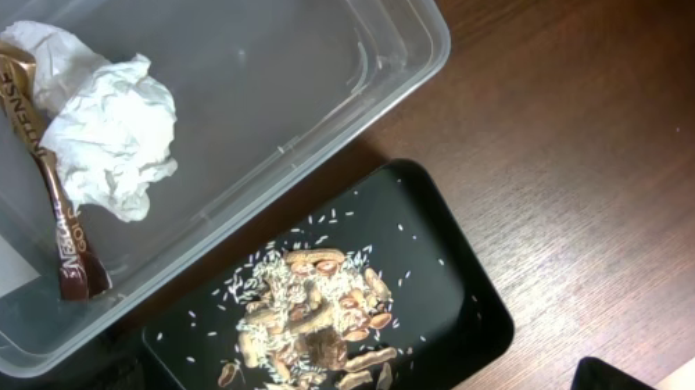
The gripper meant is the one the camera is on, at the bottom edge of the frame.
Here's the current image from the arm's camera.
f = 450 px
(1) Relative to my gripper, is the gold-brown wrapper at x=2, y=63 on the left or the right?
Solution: Left.
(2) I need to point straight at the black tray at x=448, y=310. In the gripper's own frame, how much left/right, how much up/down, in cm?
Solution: 8.2 cm right, 17.2 cm down.
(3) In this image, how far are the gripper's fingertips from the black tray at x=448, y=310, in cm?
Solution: 31.9 cm.
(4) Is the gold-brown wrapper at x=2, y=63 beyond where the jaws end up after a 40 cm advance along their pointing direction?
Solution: No.
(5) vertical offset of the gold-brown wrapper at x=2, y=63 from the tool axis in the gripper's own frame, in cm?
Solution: 4.2 cm up.
